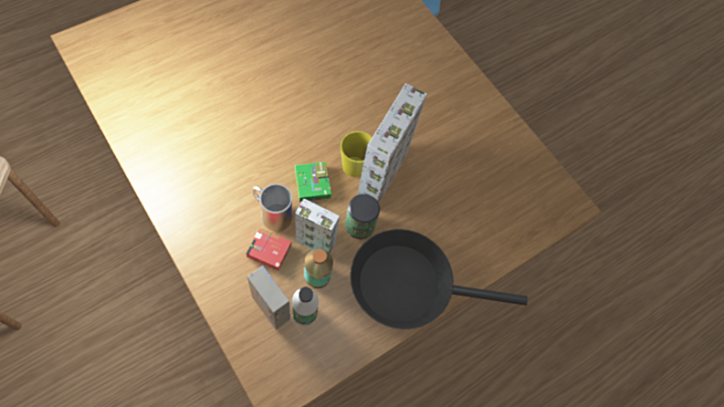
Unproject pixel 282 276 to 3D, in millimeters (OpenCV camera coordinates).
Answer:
(-186, 170, 1418)

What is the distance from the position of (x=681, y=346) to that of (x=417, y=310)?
52.80 inches

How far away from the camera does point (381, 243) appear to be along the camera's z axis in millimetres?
1456

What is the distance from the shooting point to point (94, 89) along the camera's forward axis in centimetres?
157.7

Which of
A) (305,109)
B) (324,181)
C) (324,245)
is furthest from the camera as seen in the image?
(305,109)

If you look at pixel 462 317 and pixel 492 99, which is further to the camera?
pixel 462 317

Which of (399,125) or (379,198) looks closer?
(399,125)

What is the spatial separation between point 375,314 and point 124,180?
1.341m

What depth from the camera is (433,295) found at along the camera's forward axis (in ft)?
4.695

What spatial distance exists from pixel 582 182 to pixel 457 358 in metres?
0.905

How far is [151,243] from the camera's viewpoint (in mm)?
2195

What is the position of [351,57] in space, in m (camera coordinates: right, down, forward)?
(-0.031, -0.411, 1.701)

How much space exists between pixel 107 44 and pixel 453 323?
4.739 ft

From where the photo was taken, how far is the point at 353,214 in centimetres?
138.1

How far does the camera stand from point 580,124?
102.17 inches

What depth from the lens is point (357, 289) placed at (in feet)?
4.585

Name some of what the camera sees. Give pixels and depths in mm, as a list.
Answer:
- bottle (305, 307): 1254 mm
- can (362, 216): 1381 mm
- box (316, 226): 1310 mm
- cup (354, 151): 1546 mm

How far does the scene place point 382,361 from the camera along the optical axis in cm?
210.1
